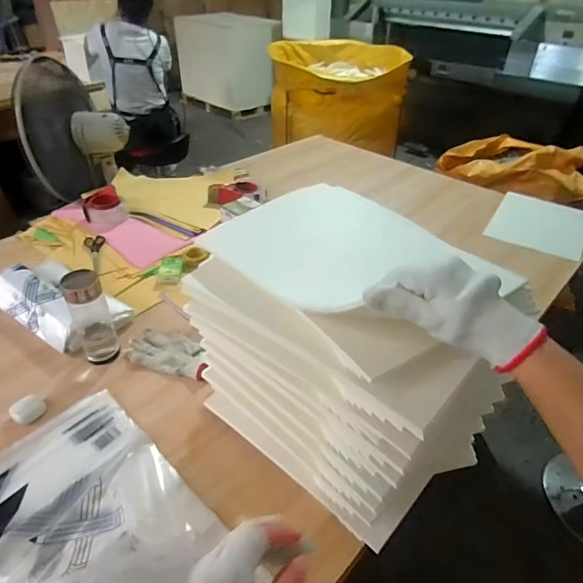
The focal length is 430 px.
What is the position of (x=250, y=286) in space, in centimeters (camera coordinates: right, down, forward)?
(-5.0, -0.7, 51.5)

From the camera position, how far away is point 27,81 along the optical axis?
1185 millimetres

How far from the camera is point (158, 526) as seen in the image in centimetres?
54.6

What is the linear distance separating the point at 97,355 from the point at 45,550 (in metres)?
0.35

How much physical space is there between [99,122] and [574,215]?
4.775 feet

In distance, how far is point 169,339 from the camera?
88.5 cm

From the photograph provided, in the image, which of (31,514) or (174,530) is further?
(31,514)

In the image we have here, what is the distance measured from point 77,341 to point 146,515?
40.6 cm

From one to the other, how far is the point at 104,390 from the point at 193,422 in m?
0.18

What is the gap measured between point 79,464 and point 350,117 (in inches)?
78.55

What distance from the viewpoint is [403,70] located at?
227.9cm

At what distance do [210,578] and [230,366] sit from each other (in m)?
0.39

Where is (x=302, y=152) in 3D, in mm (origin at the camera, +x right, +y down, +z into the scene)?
(44, -579, 1778)

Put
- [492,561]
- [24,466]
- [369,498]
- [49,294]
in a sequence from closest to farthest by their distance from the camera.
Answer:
[369,498]
[24,466]
[49,294]
[492,561]

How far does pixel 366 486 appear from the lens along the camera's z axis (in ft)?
1.63

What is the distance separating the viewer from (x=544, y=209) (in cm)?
131.7

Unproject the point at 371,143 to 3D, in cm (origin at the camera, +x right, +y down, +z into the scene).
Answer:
(45.0, -83.6, 241.3)

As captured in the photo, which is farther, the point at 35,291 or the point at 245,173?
the point at 245,173

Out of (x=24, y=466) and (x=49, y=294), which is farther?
(x=49, y=294)

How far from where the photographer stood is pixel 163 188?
4.511 feet

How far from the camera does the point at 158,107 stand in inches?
91.12

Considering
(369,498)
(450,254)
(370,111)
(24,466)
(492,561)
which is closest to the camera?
(369,498)

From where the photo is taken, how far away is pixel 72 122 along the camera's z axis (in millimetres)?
1300
